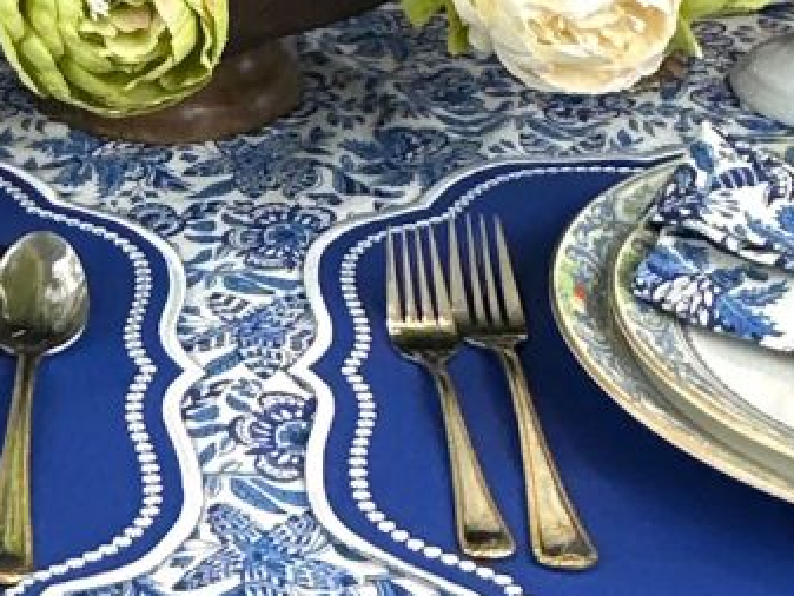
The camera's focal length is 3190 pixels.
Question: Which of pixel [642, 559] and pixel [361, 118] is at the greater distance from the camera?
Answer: My answer is pixel [361, 118].

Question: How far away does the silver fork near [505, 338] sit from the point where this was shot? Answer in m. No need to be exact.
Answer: Depth: 1.4 m.

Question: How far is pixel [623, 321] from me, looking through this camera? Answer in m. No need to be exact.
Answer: Maybe 1.3 m.

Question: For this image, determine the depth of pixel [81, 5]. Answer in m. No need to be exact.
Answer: The camera is 1.4 m from pixel [81, 5].

